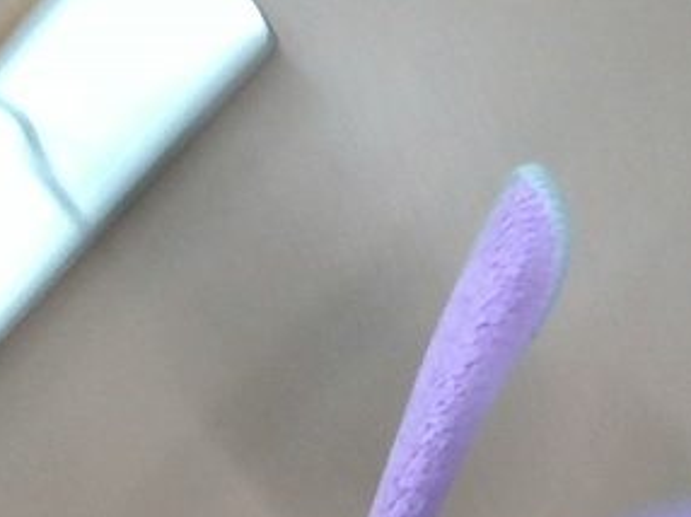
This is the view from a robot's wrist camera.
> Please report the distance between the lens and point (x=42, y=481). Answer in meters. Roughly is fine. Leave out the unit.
0.46
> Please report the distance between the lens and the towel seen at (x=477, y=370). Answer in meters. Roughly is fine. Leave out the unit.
0.15
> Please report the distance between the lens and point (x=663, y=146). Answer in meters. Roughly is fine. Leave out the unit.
0.40
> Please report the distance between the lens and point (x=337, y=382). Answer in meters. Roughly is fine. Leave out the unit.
0.42
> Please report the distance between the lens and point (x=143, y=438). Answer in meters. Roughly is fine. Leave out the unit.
0.45
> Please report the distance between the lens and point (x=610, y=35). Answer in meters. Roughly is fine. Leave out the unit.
0.41
